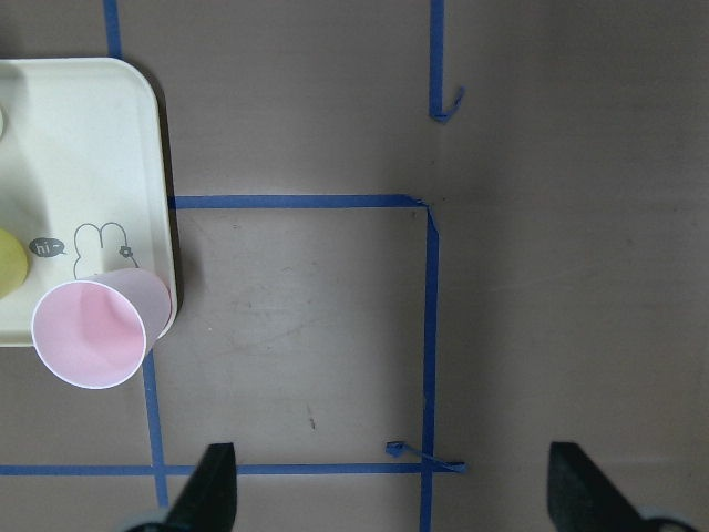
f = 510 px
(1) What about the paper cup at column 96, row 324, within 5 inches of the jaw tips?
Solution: nope
